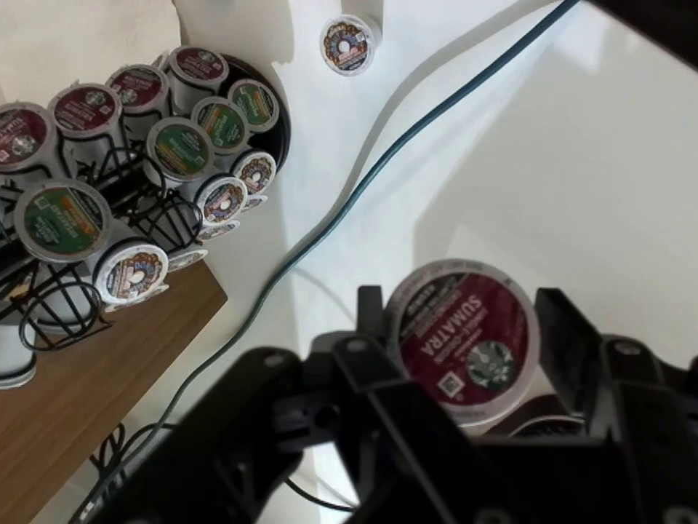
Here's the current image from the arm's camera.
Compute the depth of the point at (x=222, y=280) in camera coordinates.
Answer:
67.7 cm
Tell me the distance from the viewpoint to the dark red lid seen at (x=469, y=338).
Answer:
14.5 cm
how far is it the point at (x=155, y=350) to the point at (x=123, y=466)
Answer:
40.1 cm
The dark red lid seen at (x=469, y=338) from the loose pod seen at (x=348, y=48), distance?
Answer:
36.0 cm
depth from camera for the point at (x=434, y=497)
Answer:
7.2 cm
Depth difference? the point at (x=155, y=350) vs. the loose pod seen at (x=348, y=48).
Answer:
12.1 cm
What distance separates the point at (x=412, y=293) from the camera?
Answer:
14.9 cm
